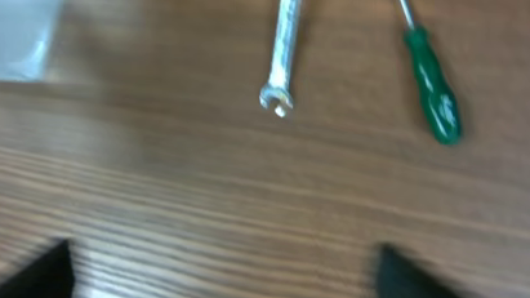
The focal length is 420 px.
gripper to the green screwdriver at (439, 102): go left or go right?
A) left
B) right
B
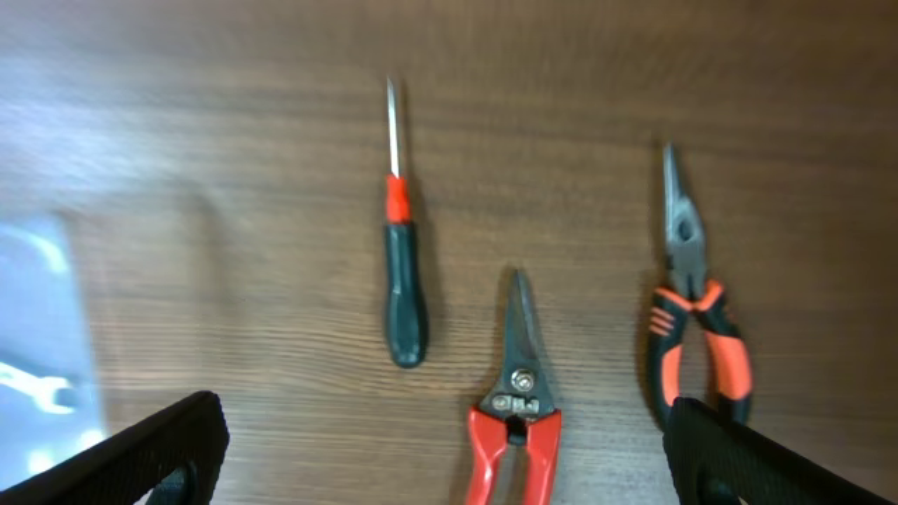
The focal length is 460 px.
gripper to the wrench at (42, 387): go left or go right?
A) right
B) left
B
